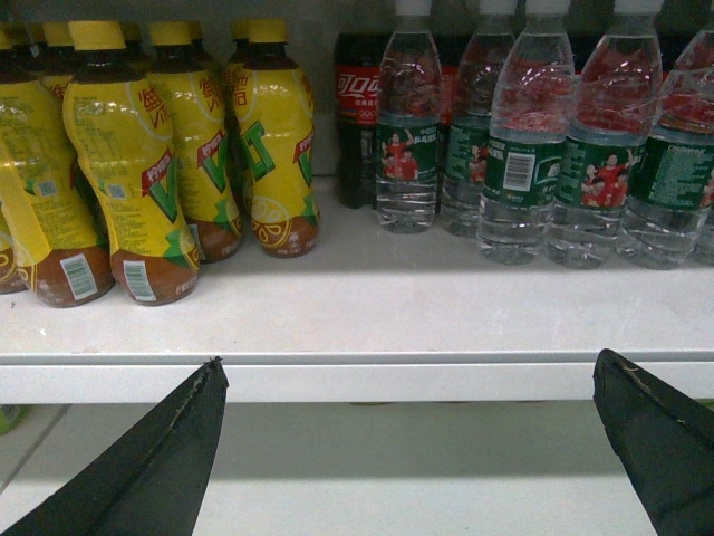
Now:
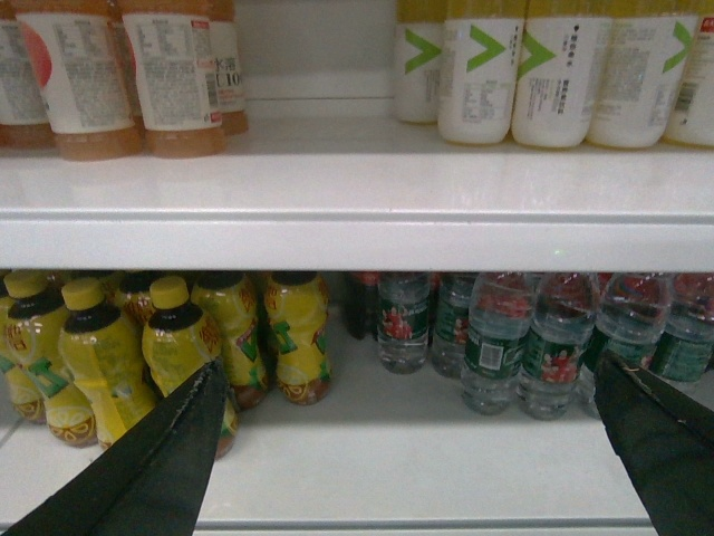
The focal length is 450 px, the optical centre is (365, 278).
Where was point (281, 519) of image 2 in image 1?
[249, 354]
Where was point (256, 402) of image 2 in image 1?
[225, 252]
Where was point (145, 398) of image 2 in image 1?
[76, 211]
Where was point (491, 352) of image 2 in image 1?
[519, 164]
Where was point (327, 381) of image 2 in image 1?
[314, 226]
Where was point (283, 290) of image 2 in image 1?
[256, 77]
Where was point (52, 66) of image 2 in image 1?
out of view
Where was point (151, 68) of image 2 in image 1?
out of view
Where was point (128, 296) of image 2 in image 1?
[54, 76]
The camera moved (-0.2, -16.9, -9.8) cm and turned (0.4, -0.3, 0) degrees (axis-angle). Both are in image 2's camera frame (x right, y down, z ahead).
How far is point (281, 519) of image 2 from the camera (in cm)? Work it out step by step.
In image 1: (249, 354)
Lens distortion: small
Without the rotation = (249, 354) rotated by (-0.4, 0.3, 0) degrees = (251, 357)
Shift in y = 357 - 519 = -162 px
Pixels from centre = 357 - 278 = 79 px
Depth = (focal length * move down - pixels from centre * move ahead) / shift = (450 * (-16.9) - 79 * (-9.8)) / (-162) = (-7605 - (-774.2)) / (-162) = -6830.8 / (-162) = 42.2 cm
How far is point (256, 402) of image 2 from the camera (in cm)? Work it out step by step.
In image 1: (225, 252)
Lens distortion: small
Without the rotation = (225, 252) rotated by (-0.4, 0.3, 0) degrees = (228, 255)
Shift in y = 255 - 402 = -147 px
Pixels from centre = 255 - 278 = -23 px
Depth = (focal length * move down - pixels from centre * move ahead) / shift = (450 * (-16.9) - (-23) * (-9.8)) / (-147) = (-7605 - 225.4) / (-147) = -7830.4 / (-147) = 53.3 cm
